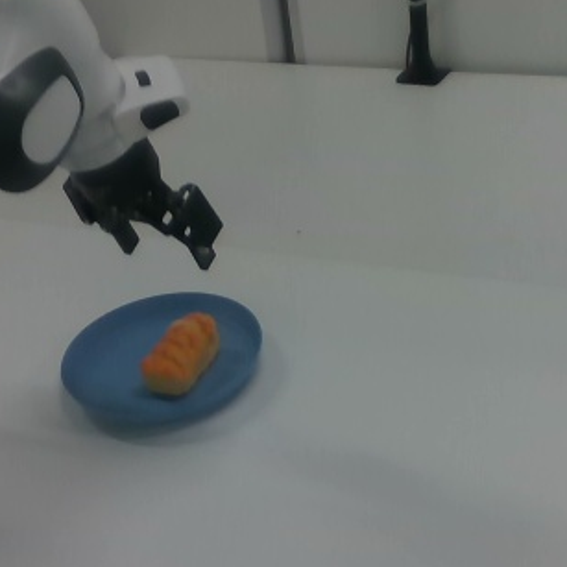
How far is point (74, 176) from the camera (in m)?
0.97
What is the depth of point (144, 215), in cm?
101.3
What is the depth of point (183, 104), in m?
0.94
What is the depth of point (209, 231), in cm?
102.2
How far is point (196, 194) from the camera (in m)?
1.00
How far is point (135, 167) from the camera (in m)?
0.97
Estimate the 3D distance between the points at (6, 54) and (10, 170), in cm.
8.4
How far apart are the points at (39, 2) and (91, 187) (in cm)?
19.0
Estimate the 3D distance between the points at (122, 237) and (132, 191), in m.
0.13
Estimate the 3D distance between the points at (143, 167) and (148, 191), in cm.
2.4
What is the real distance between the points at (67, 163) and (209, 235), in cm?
15.0
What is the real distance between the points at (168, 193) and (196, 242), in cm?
5.8
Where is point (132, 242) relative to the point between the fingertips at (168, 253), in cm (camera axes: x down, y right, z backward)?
-1.2, -3.9, -1.6
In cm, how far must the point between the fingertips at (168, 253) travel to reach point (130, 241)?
4.4
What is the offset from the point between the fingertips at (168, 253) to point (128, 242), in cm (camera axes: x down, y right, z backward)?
-1.1, -4.2, -1.1
